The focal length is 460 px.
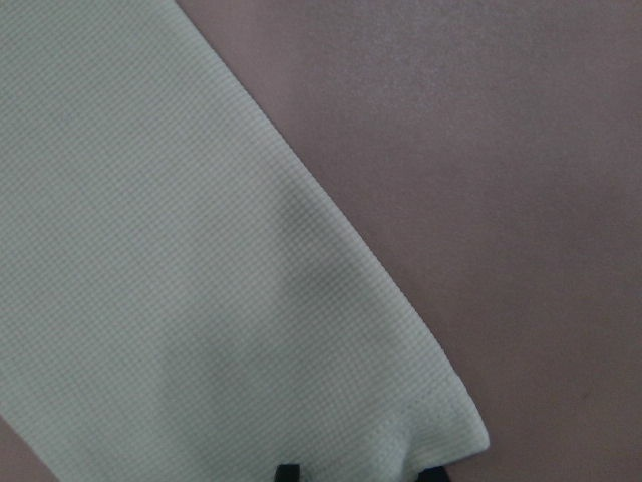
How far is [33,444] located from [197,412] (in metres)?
0.057

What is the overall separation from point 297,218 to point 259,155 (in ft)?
0.080

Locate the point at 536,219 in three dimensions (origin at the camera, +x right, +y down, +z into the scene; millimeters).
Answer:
(68, -6, 148)

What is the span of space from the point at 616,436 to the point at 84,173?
192 mm

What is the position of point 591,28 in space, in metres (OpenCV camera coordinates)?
(0.086, -0.068, 0.148)

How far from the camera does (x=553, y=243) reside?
0.148 m

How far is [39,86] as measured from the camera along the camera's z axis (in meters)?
0.157

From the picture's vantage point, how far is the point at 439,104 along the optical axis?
150 mm

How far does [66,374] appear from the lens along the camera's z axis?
15.2cm

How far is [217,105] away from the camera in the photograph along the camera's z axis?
15.3 cm

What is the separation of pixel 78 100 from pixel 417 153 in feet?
0.376

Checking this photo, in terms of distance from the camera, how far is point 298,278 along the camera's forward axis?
14.8 centimetres

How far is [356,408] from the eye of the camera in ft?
0.471

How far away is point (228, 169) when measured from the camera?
0.153 metres

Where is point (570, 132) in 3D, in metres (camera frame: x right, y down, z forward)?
(0.079, -0.034, 0.148)

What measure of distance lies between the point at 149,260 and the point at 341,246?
0.063 metres

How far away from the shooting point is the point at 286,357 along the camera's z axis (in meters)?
0.148
